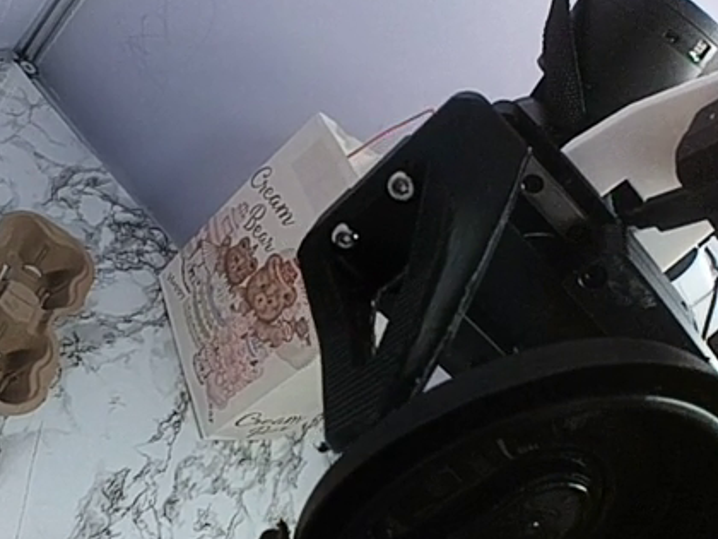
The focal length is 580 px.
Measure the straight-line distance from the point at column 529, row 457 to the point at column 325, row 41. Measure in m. Roughly 0.646 meters.
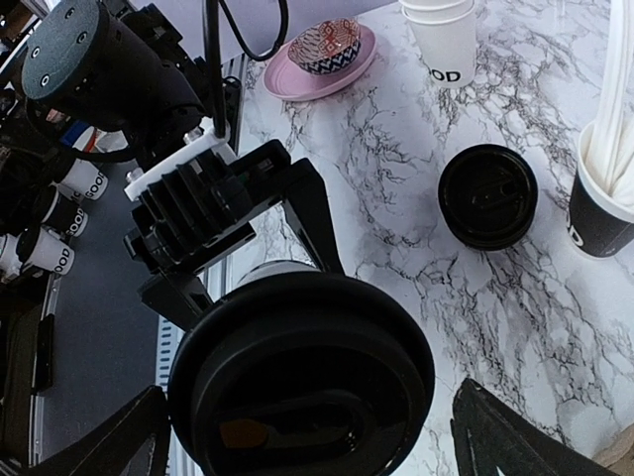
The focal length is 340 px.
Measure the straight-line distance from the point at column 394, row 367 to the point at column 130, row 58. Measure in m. Roughly 0.173 meters.
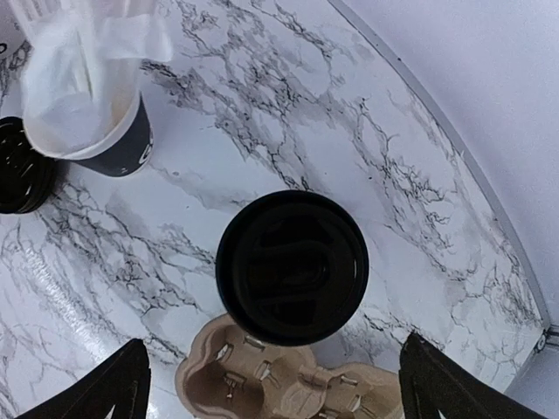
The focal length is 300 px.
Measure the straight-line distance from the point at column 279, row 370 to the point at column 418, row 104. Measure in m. Roughly 0.335 meters.
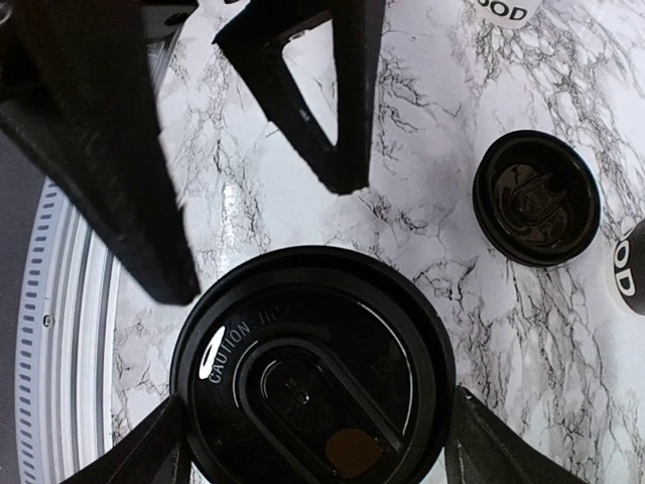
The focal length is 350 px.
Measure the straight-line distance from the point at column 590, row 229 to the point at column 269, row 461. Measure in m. Roughly 0.216 meters.
